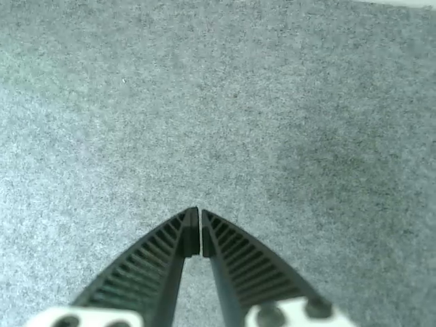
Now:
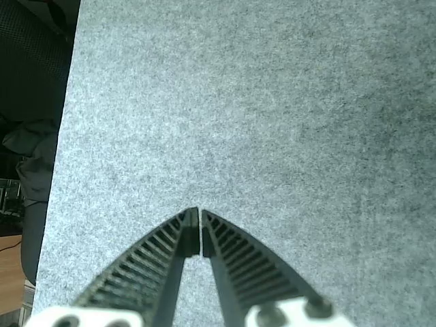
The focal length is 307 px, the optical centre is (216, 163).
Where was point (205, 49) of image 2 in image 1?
[106, 143]
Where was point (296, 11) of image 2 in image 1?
[207, 130]
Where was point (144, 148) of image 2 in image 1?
[9, 246]
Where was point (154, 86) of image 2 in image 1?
[37, 172]
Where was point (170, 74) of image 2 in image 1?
[60, 162]
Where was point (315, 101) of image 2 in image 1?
hidden
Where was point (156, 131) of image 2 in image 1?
[28, 227]
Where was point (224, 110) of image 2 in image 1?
[115, 218]
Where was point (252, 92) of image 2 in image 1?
[149, 204]
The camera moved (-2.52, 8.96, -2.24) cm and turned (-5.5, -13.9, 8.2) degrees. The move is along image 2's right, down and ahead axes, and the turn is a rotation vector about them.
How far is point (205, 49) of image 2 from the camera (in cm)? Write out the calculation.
In image 1: (106, 143)
Lens distortion: small
Corrected for the turn = (106, 143) rotated by (5.5, 13.9, -8.2) degrees = (180, 125)
Shift in y = 125 - 49 = 76 px
Pixels from centre = 125 - 163 = -38 px
Depth = (focal length · move down - pixels from centre · move ahead) / shift = (307 · 8.96 - (-38) · (-2.24)) / 76 = (2750.72 - 85.12) / 76 = 2665.6 / 76 = 35.1 cm
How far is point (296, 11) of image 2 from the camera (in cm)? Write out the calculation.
In image 1: (207, 130)
Lens distortion: small
Corrected for the turn = (207, 130) rotated by (5.5, 13.9, -8.2) degrees = (276, 95)
Shift in y = 95 - 11 = 84 px
Pixels from centre = 95 - 163 = -68 px
Depth = (focal length · move down - pixels from centre · move ahead) / shift = (307 · 8.96 - (-68) · (-2.24)) / 84 = (2750.72 - 152.32) / 84 = 2598.4 / 84 = 30.9 cm
